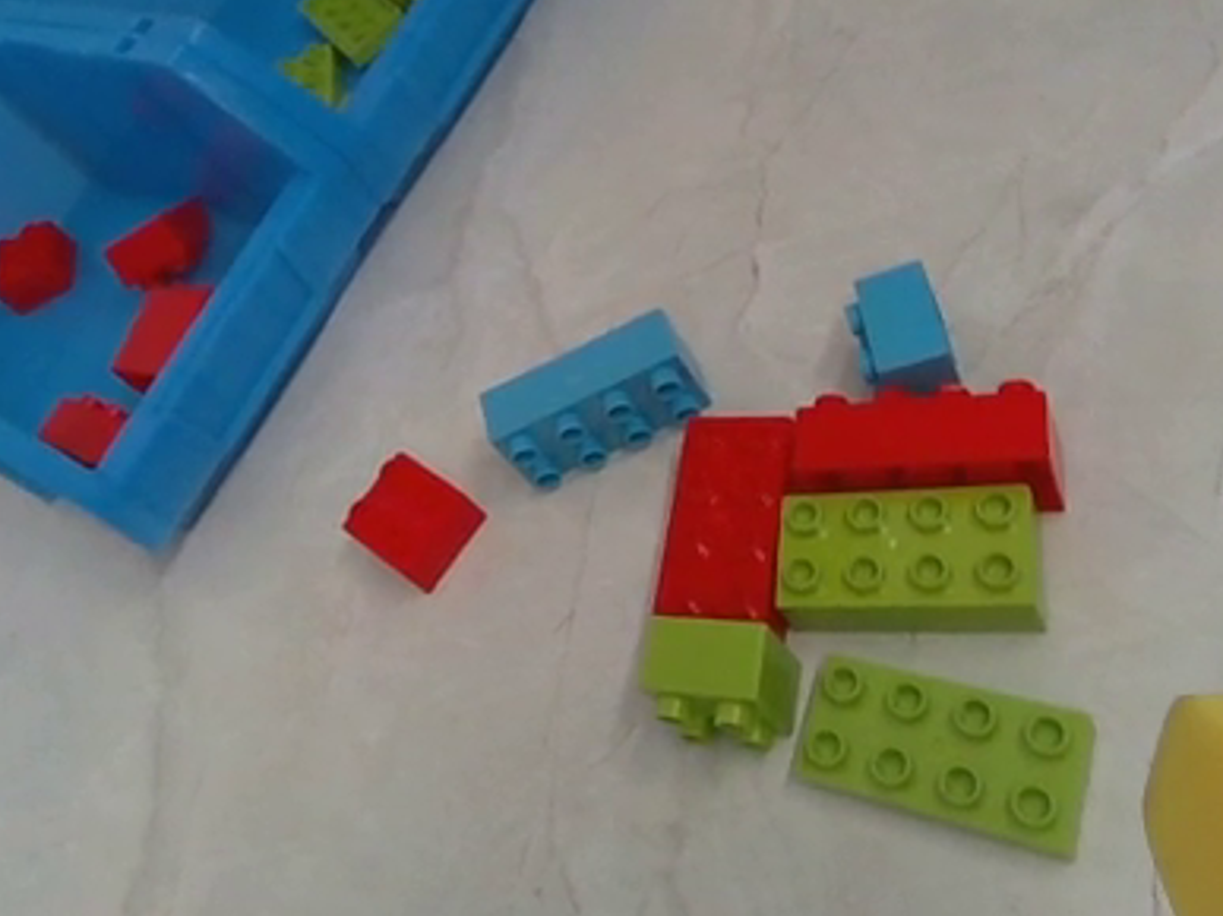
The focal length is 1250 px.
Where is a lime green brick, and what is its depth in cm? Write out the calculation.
Pixel: (984, 762)
Edge pixels: (807, 718), (1086, 788)
Size in the image = sqrt((1086 - 807)^2 + (788 - 718)^2) = 288 px
True size ≈ 6.4 cm
Depth = focal length * true size / size in the image = 1250 * 6.4 / 288 = 27.8 cm
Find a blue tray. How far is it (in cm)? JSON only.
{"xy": [90, 83], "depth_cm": 48.8}
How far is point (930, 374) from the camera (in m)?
0.33
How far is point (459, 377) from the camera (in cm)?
43.9
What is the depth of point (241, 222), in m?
0.54
